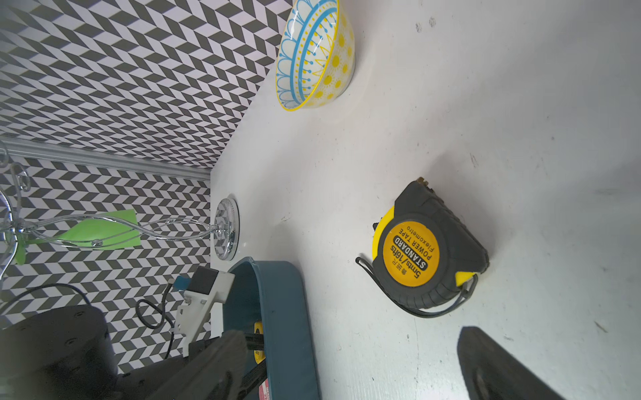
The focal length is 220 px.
Under 0.2 m from my fingertips to the patterned bowl at (314, 63)?
=> Nope.
